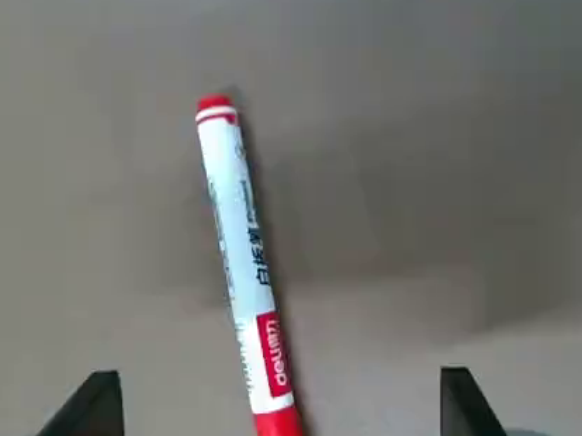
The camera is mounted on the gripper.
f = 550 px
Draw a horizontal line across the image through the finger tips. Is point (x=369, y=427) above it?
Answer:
No.
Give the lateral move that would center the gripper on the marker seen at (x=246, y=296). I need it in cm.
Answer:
Around 1.6cm left.
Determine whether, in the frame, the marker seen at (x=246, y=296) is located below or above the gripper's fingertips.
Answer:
In the frame, the marker seen at (x=246, y=296) is above the gripper's fingertips.
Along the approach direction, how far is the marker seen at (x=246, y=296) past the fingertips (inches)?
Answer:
About 1.4in, forward only.
